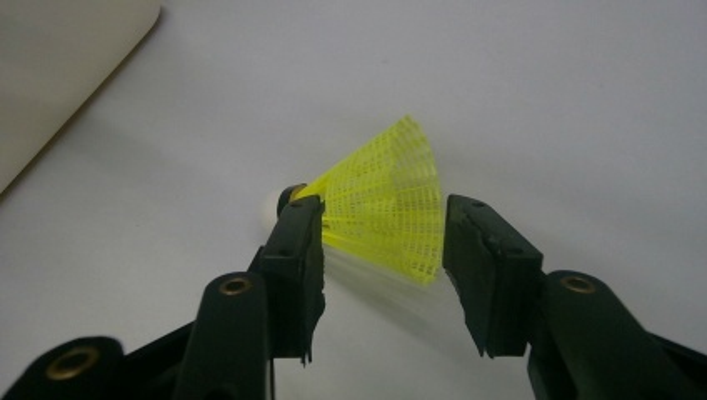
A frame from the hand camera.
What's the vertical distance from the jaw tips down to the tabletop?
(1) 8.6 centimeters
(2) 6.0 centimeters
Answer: 2
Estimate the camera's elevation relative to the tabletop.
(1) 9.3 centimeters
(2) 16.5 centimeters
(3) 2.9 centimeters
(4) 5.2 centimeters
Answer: 2
